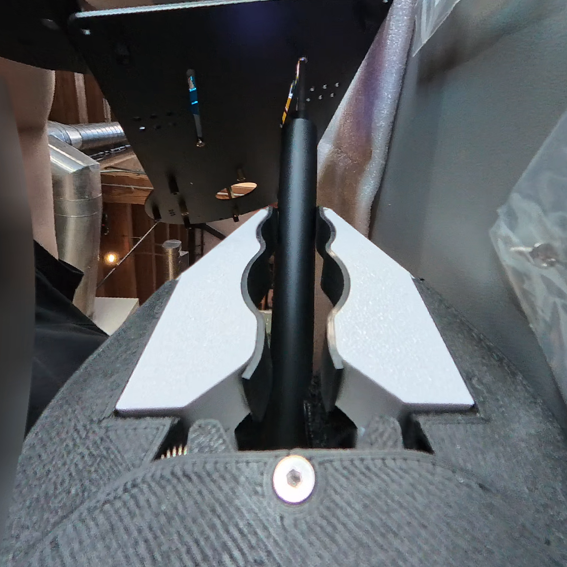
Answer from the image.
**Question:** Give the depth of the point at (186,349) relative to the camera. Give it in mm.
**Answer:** Roughly 78 millimetres

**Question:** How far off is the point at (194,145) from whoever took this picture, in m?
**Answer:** Roughly 0.210 metres

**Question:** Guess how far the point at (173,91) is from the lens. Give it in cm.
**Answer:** Roughly 15.5 centimetres

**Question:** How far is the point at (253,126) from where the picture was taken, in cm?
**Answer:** Roughly 20.8 centimetres

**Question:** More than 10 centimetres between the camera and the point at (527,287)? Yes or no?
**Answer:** No

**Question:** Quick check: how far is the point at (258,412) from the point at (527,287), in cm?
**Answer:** Roughly 6.4 centimetres

